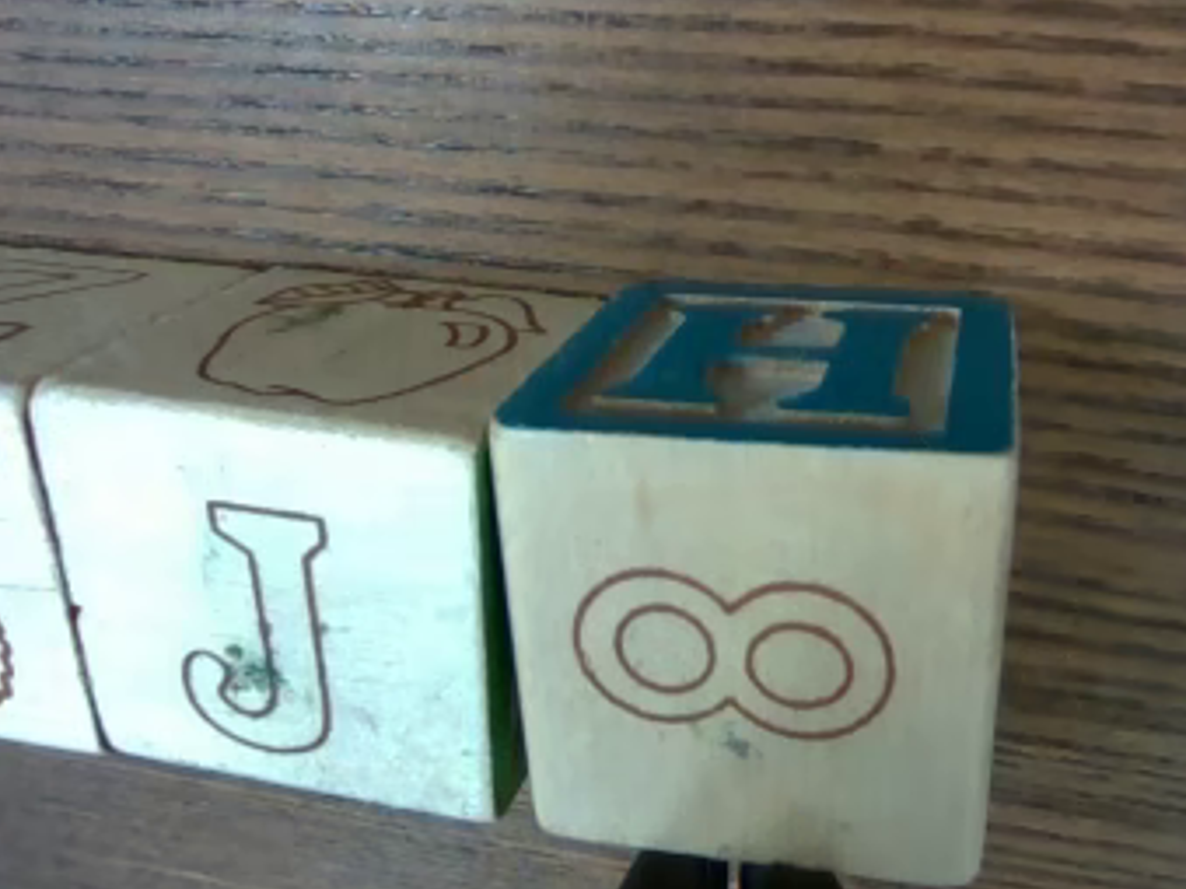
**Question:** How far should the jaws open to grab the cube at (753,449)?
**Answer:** 0.03 m

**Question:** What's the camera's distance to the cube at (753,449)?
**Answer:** 0.06 m

